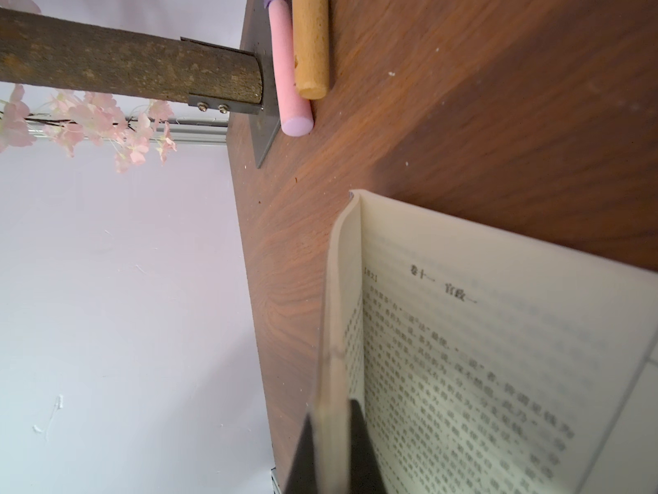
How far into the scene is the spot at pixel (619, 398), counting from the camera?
75 millimeters.

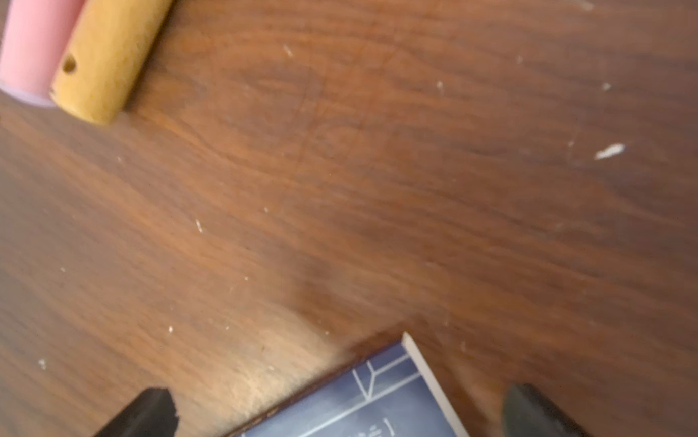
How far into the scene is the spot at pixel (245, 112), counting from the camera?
126 millimeters.

